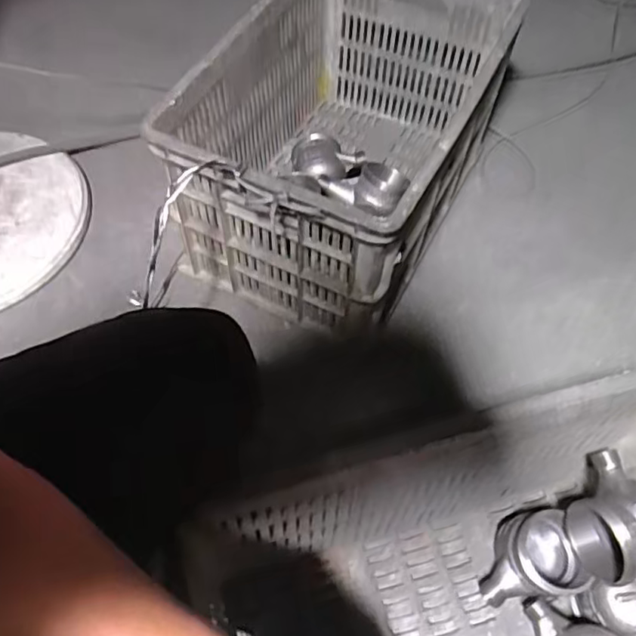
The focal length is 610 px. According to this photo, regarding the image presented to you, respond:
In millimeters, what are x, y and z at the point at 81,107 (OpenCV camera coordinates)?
(-391, -349, 986)

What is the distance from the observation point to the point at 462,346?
0.82 metres

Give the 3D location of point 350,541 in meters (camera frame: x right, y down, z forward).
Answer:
(0.035, 0.241, 0.653)

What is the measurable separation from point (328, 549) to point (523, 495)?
23.3 cm

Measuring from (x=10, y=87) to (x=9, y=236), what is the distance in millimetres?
303

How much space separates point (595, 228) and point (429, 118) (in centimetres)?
30.4

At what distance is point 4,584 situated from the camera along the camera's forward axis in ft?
0.88

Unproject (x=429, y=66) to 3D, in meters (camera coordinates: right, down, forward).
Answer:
(0.166, -0.378, 0.918)

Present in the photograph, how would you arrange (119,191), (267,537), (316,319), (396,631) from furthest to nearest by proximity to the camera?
(119,191), (316,319), (396,631), (267,537)

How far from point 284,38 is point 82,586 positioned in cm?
74.8

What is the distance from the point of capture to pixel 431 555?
0.68 metres

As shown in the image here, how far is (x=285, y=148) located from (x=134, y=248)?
0.30 m

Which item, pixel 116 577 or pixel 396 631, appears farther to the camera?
pixel 396 631

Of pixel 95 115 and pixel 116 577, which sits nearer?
pixel 116 577

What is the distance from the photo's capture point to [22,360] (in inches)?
14.71

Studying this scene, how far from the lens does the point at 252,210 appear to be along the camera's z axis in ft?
2.21

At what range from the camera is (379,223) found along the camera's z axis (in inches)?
23.60

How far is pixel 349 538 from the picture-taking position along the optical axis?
2.109 ft

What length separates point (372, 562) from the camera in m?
0.67

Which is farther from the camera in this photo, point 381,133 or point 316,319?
point 381,133

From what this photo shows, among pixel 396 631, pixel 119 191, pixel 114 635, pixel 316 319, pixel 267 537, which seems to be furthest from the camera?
pixel 119 191

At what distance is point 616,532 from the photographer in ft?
1.83

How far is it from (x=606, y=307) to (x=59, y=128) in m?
0.93
